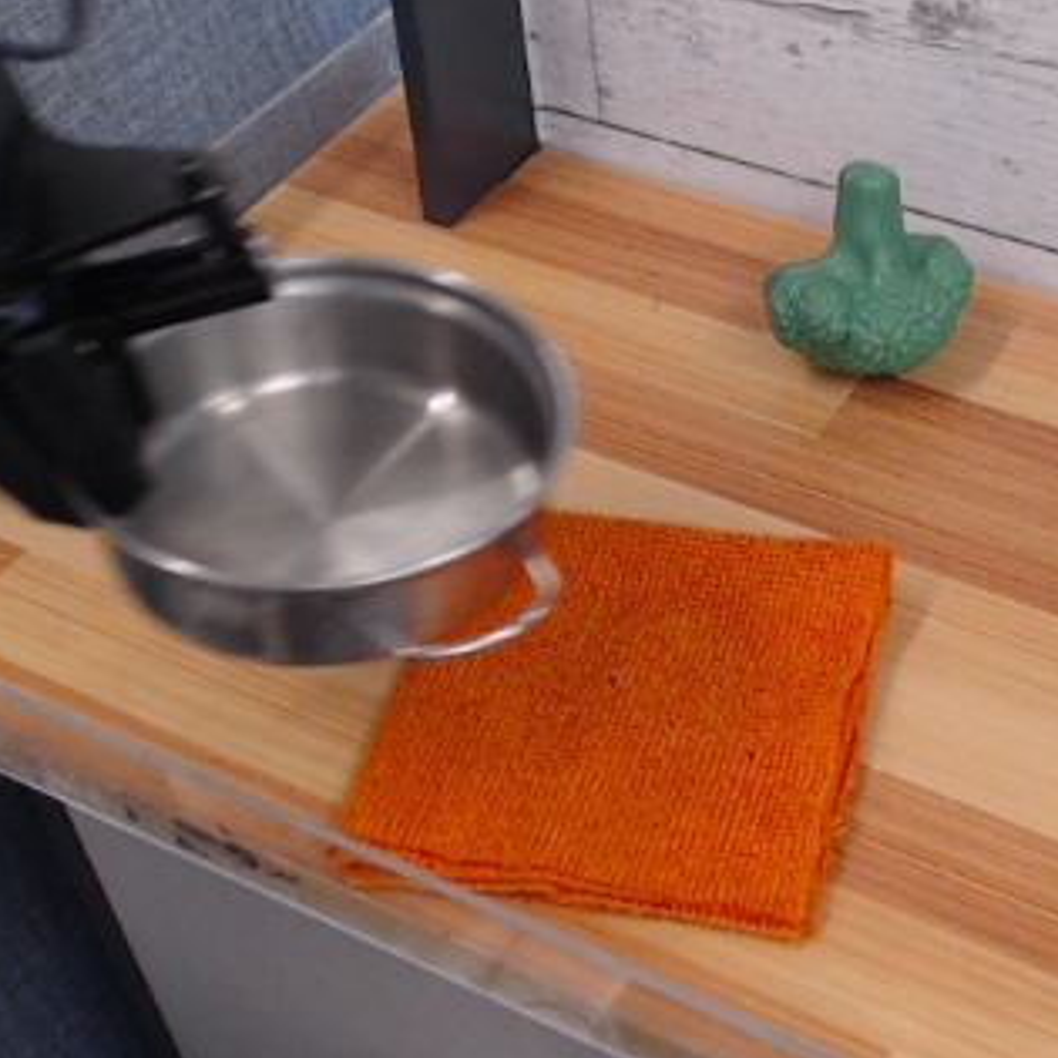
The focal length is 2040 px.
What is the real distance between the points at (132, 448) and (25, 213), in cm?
5.0
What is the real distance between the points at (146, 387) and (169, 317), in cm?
3.7
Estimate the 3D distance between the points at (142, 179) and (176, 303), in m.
0.025
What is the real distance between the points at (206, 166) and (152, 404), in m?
0.071
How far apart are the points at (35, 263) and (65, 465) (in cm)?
6.1
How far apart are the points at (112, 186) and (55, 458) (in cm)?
6.6
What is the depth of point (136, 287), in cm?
36.5
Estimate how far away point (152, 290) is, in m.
0.365
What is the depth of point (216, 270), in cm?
36.4
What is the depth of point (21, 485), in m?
0.387
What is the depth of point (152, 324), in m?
0.372
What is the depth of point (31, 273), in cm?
36.2
